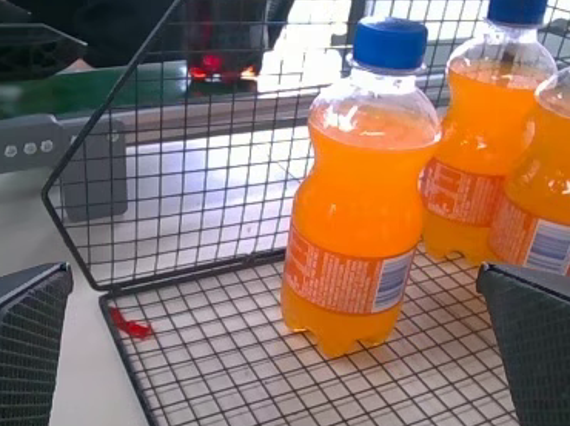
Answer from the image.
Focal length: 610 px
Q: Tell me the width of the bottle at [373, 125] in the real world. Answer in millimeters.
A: 50 mm.
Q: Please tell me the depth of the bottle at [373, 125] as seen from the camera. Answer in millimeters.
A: 252 mm.
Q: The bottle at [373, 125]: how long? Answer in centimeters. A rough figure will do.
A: 16 cm.
